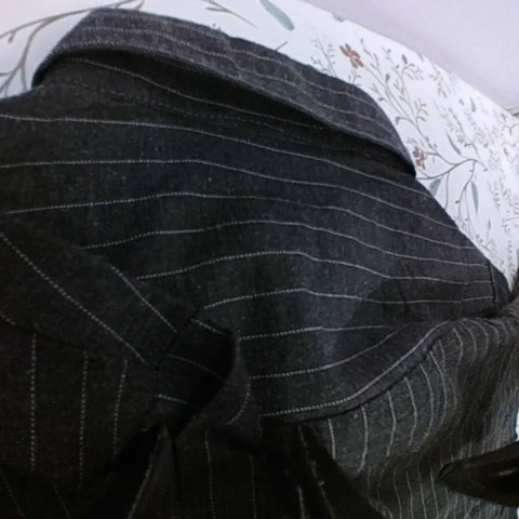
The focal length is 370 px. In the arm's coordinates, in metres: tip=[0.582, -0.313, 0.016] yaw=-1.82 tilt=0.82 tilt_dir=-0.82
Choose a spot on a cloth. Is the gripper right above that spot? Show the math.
Cloth: pixel (184, 292)
Going straight down, the gripper lands at: (231, 440)
Offset right in the picture ≈ -0.012 m
Offset up in the picture ≈ 0.042 m
Picture right, in the arm's axes = (cos(yaw), sin(yaw)) = (cos(-1.82), sin(-1.82)) = (-0.247, -0.969)
Picture up, in the arm's axes = (-sin(yaw), cos(yaw)) = (0.969, -0.247)
Move = offset right × picture right + offset up × picture up = -0.012 × (-0.247, -0.969) + 0.042 × (0.969, -0.247) = (0.044, 0.001) m
Goal = tip + move = (0.582, -0.313) + (0.044, 0.001) = (0.626, -0.312) m
Distance to move = √(0.044² + 0.001²) = 0.044 m
Lined up (within 0.02 m)? 0.044 ≥ 0.02, so no
